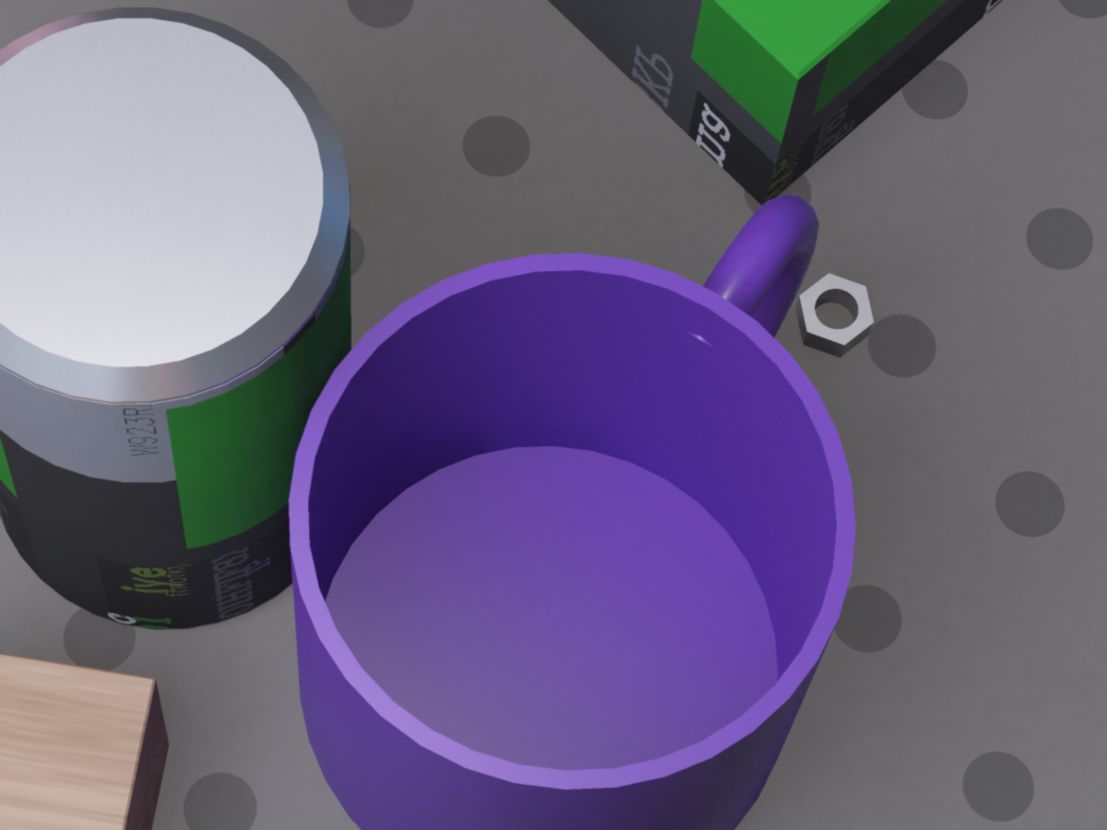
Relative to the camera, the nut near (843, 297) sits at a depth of 640 millimeters.
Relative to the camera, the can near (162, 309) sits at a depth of 505 millimeters.
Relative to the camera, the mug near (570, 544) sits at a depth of 619 millimeters.
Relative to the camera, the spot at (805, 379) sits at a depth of 545 millimeters.
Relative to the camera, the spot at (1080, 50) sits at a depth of 666 millimeters.
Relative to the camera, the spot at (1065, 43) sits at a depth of 666 millimeters.
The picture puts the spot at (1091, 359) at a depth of 642 millimeters.
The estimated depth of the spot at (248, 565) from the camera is 588 millimeters.
